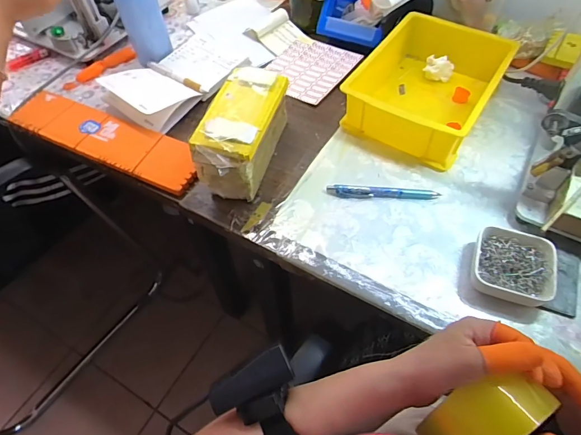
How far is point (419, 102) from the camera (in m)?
0.548
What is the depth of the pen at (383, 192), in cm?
52.4
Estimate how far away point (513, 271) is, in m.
0.428
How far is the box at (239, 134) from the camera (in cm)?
53.7
